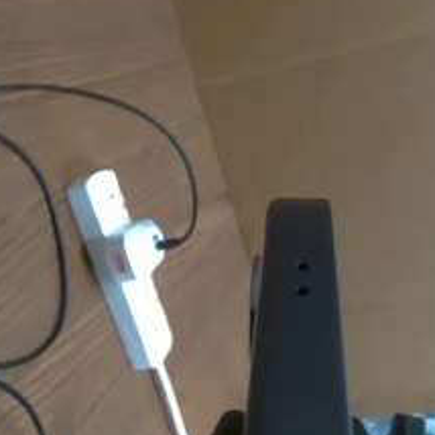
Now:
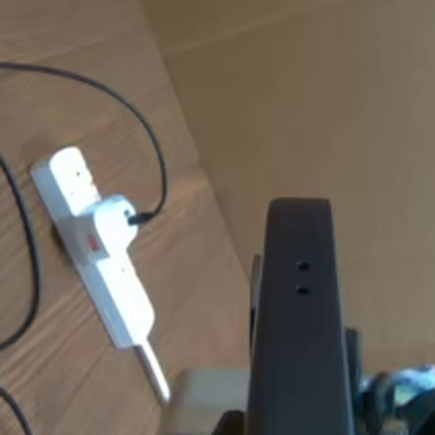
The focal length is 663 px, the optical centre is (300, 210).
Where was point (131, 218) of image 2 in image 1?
[158, 243]
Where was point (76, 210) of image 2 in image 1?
[107, 231]
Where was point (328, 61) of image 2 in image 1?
[359, 104]
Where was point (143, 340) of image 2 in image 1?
[159, 364]
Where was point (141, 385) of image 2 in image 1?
[153, 408]
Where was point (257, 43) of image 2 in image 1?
[291, 81]
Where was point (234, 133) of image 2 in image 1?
[262, 166]
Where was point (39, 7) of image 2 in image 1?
[88, 33]
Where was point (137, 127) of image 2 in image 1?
[169, 154]
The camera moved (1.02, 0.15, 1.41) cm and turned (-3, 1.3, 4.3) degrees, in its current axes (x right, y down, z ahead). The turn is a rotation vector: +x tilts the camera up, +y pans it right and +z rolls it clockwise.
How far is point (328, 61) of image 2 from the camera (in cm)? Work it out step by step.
In image 1: (359, 104)
Lens distortion: small
Without the rotation = (359, 104) rotated by (3, -1.3, -4.3) degrees = (335, 65)
Shift in x = 335 - 328 = 7 px, too small to triangulate
Depth by eye ≈ 93.4 cm
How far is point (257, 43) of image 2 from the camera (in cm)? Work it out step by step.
In image 1: (291, 81)
Lens distortion: small
Without the rotation = (291, 81) rotated by (3, -1.3, -4.3) degrees = (265, 46)
Shift in x = 265 - 257 = 8 px, too small to triangulate
Depth by eye ≈ 94.0 cm
